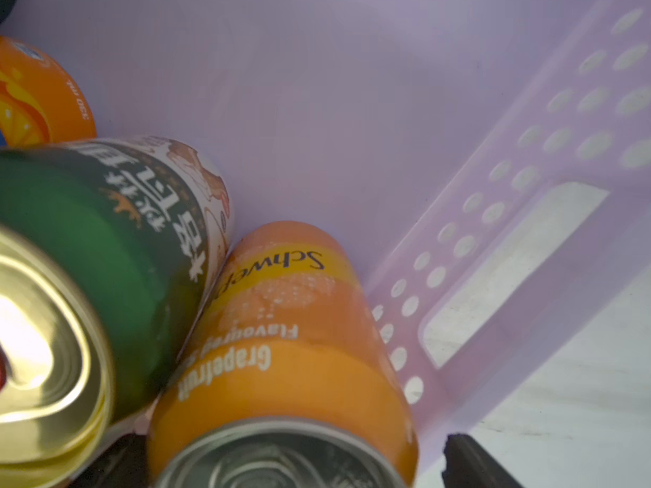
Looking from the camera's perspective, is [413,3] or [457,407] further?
[413,3]

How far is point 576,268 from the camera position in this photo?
0.324ft

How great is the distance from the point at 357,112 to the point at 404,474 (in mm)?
127

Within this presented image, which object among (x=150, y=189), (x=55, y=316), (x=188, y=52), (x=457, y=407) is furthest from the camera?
(x=188, y=52)

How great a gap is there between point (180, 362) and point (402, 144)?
124mm

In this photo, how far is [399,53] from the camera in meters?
0.15

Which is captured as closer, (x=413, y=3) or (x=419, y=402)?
(x=419, y=402)

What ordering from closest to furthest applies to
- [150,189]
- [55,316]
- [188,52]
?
[55,316]
[150,189]
[188,52]

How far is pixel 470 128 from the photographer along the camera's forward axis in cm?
16.1

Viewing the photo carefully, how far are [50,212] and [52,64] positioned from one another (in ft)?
0.34

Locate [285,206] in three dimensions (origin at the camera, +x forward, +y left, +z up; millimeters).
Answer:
(166, 19, 16)

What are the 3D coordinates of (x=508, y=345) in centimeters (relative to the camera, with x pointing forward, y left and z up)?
(10.2, -4.9, -2.6)

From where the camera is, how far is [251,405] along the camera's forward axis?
6.4cm

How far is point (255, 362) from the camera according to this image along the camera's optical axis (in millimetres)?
71

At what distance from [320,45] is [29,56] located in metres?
0.11

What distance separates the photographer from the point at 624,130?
111mm

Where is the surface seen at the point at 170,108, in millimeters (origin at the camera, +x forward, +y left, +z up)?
(150, 67, 55)

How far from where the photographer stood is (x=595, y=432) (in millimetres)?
221

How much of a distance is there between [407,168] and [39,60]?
14.9 centimetres

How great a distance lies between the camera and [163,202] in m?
0.09

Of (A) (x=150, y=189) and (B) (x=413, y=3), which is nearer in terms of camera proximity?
(A) (x=150, y=189)

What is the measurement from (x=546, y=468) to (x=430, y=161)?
7.67 inches

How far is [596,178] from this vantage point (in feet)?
0.36
